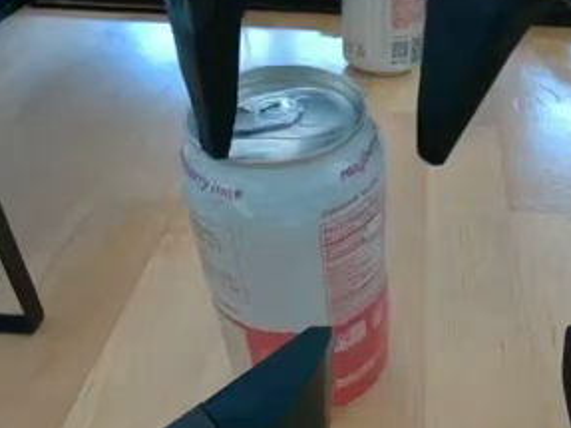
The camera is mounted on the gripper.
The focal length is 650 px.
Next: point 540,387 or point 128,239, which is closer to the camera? point 540,387
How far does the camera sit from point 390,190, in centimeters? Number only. 37.5
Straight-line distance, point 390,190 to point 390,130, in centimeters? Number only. 7.2
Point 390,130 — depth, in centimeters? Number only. 43.3
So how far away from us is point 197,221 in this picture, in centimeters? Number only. 19.4
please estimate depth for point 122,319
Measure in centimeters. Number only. 30.4
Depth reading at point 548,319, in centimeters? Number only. 28.4
